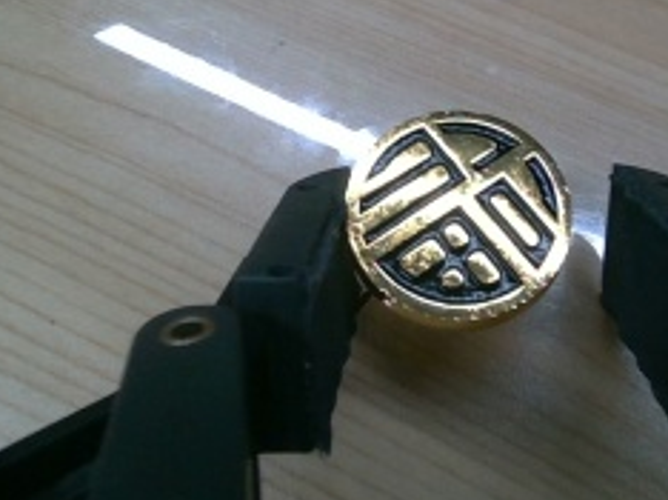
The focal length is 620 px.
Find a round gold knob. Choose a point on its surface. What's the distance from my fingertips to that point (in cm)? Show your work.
Where the fingertips would meet: pixel (479, 207), depth ≈ 11.2 cm
Round gold knob: pixel (458, 195), depth ≈ 8.7 cm
Forward = object depth − fingertip depth = 8.7 − 11.2 = -2.5 cm
Right of the fingertips ≈ -0.5 cm
Down from the fingertips ≈ -0.3 cm
Total distance = √(forward² + right² + down²) = √((-2.5)² + (-0.5)² + (-0.3)²) = 2.6 cm
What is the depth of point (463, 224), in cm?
8.5
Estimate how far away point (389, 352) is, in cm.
10.9
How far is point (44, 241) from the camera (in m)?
0.12
